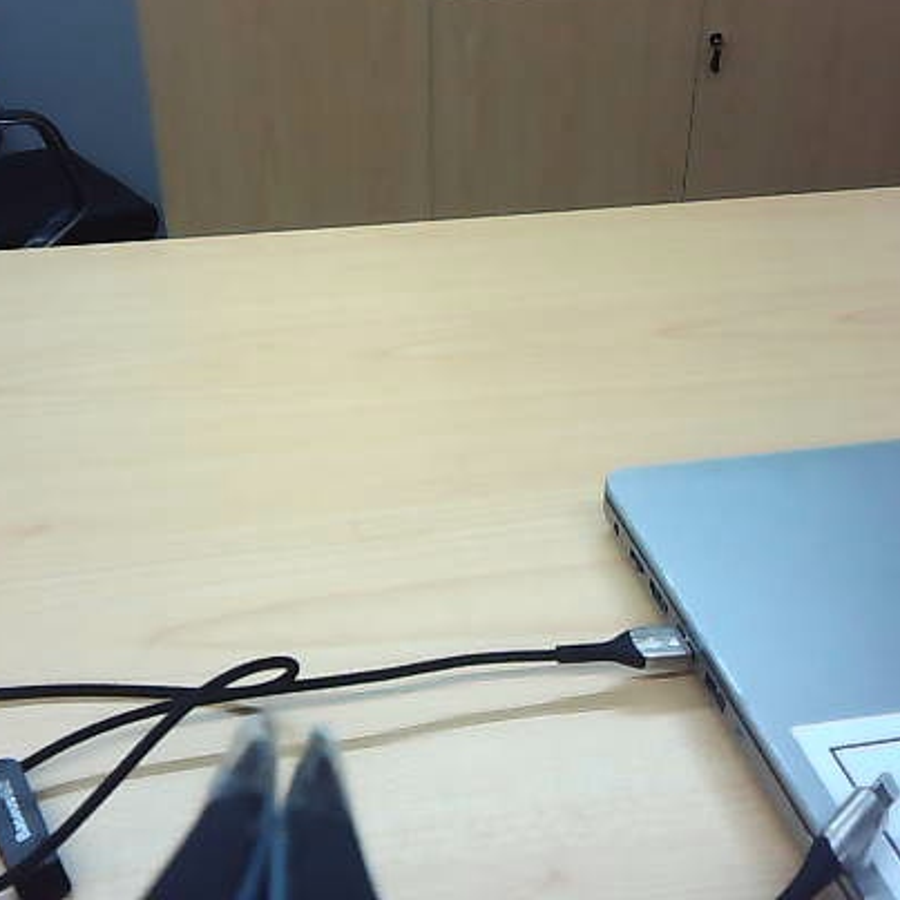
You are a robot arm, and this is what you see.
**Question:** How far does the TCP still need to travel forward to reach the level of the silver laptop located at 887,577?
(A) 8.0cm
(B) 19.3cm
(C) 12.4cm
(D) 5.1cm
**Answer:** B

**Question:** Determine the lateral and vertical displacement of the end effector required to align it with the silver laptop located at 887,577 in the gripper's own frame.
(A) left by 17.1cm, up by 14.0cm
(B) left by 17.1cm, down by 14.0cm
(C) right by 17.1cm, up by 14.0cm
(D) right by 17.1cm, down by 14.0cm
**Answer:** D

